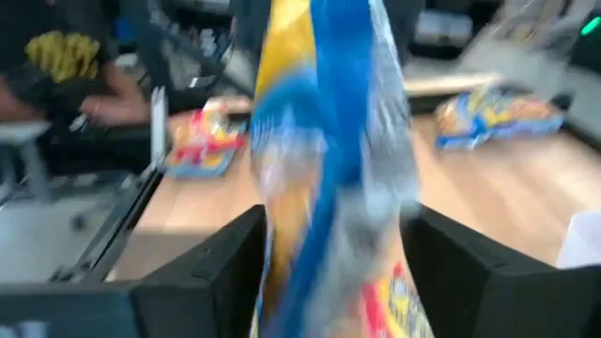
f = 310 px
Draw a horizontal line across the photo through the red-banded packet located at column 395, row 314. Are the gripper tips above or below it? above
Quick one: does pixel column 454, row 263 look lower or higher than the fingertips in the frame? lower
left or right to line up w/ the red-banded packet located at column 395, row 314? right
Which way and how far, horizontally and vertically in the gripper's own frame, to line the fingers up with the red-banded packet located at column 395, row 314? right 7.6 cm; down 16.5 cm
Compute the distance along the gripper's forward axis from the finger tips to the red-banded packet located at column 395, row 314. 11.5 cm
